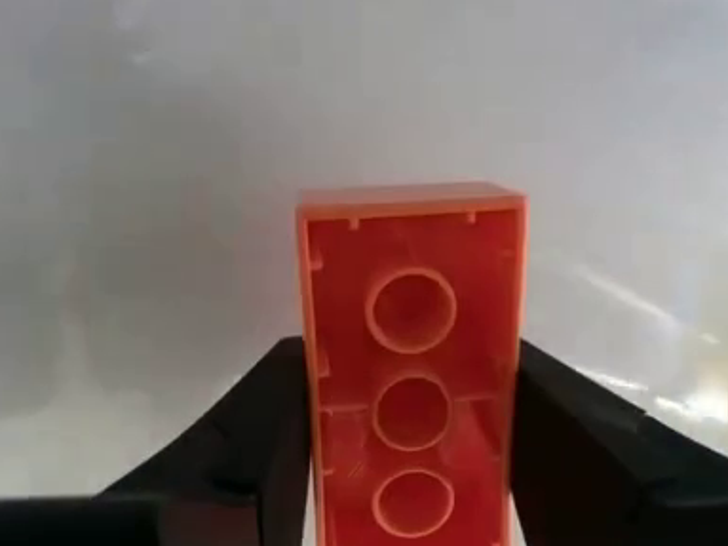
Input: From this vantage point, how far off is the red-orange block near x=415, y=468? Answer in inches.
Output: Approximately 3.5in.
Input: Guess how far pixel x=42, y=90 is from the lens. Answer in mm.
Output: Approximately 107mm.
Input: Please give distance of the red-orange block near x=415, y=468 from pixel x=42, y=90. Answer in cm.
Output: Approximately 8.9cm.
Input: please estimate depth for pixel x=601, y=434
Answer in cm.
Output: Approximately 7.3cm.
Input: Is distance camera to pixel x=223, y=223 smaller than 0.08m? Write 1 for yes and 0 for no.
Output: 0
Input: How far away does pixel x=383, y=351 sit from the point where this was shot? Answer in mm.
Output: Approximately 86mm.
